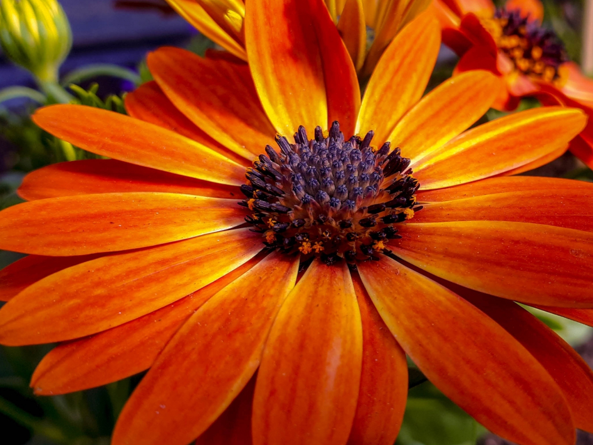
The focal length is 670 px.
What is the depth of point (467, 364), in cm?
5.5
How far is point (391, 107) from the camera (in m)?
0.073
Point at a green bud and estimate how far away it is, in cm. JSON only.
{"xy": [32, 31], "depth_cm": 8.0}
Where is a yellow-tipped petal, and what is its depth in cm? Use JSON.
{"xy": [387, 27], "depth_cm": 7.0}
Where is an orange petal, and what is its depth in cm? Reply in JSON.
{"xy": [532, 262], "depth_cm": 5.9}
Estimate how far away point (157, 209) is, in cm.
6.4
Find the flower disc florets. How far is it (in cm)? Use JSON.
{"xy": [330, 195], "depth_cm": 7.3}
